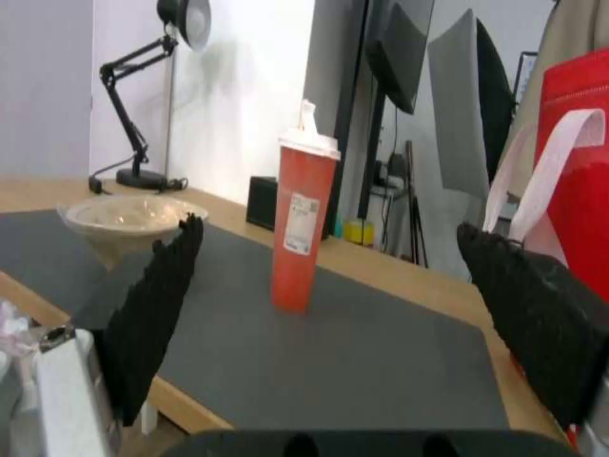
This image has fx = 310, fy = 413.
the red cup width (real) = 3 in
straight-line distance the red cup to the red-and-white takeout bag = 11 in
